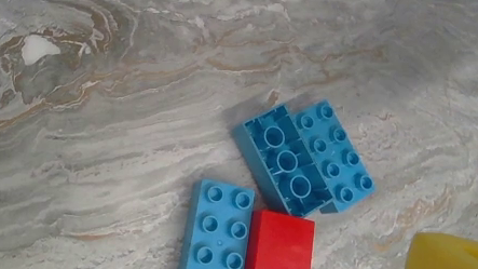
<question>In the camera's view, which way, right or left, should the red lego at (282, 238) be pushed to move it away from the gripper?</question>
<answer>right</answer>
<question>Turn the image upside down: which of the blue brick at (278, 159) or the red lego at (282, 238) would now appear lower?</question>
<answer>the blue brick</answer>
